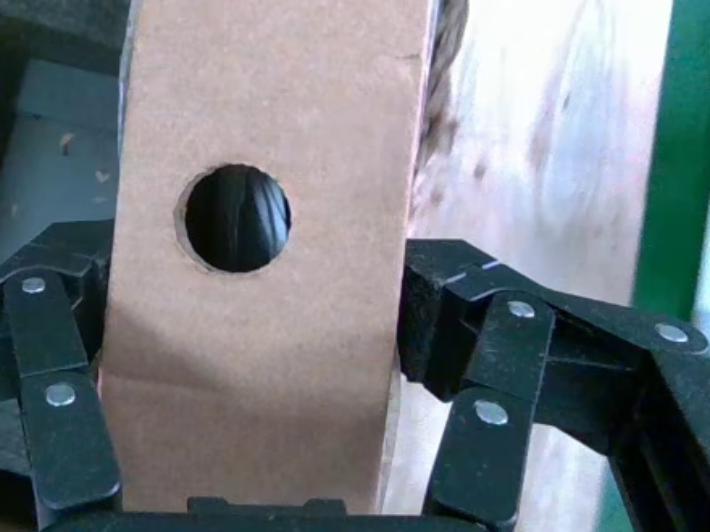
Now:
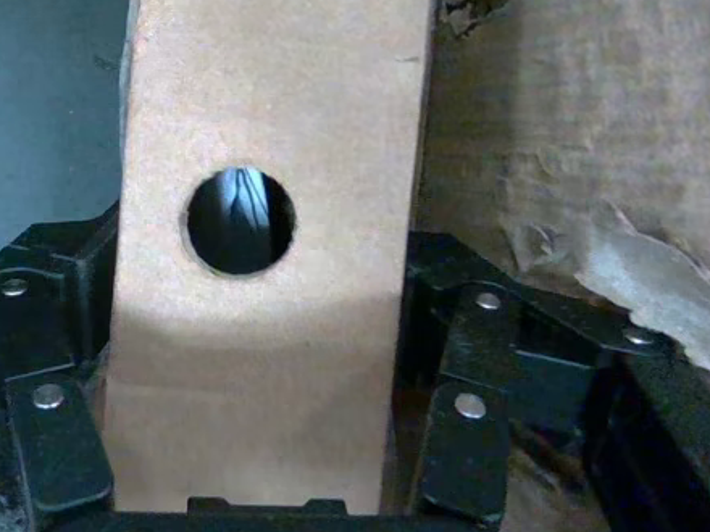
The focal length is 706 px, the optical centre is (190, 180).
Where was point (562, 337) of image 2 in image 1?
on the gripper
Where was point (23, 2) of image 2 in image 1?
hidden
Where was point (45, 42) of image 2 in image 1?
hidden
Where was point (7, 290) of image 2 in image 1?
on the gripper
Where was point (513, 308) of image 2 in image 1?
on the gripper
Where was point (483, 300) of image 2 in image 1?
on the gripper
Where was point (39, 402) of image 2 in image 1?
on the gripper
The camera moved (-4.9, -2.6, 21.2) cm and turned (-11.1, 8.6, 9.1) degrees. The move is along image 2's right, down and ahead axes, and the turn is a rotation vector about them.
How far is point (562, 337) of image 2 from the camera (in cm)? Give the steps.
In image 1: it moves with the camera, so can't triangulate
Depth by eye ~ 10.6 cm
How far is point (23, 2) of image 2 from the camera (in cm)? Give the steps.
In image 1: hidden, so can't triangulate
Depth by eye ~ 24.3 cm
